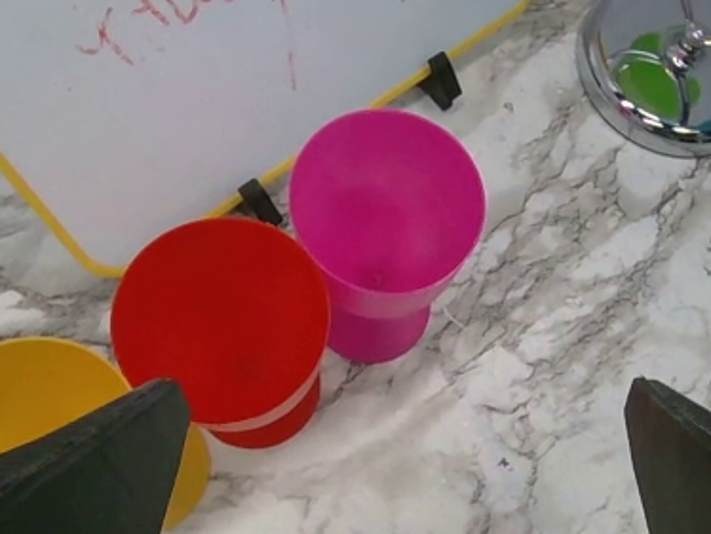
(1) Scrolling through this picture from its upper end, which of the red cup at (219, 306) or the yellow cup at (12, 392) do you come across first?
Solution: the red cup
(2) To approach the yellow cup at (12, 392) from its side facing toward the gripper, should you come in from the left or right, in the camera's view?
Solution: right
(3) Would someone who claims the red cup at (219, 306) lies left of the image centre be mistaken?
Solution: no
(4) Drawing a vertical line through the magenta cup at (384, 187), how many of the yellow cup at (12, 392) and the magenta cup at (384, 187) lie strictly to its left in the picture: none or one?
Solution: one
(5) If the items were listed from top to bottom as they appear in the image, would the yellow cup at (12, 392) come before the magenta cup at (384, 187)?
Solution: no
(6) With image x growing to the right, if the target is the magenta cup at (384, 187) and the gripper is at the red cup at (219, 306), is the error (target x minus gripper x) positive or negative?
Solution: positive
